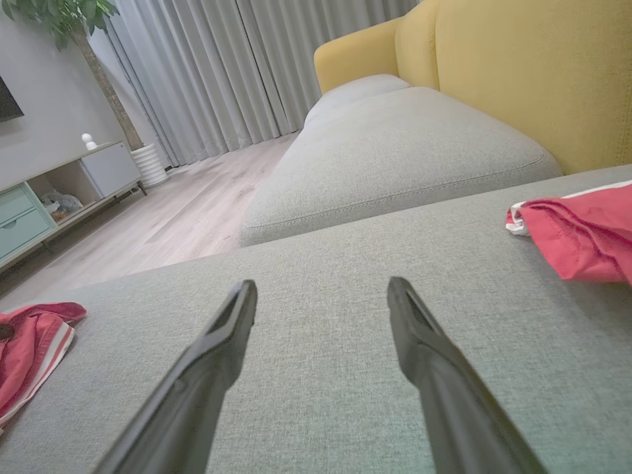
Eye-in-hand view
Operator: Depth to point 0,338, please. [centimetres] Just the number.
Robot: 26.1
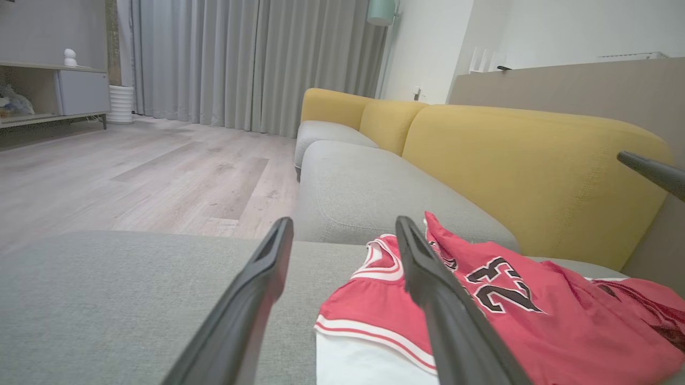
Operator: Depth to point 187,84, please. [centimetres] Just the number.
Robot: 313.1
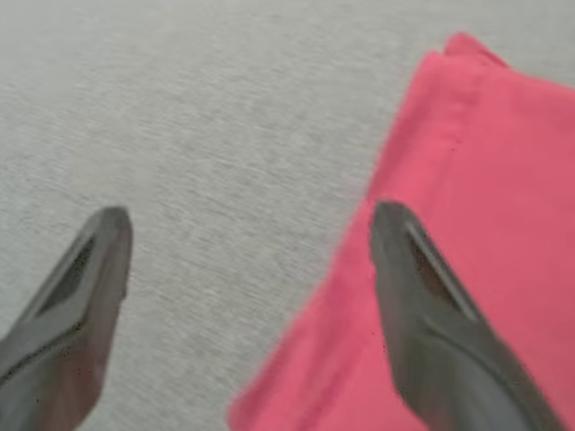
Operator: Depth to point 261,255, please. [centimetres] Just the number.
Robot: 20.2
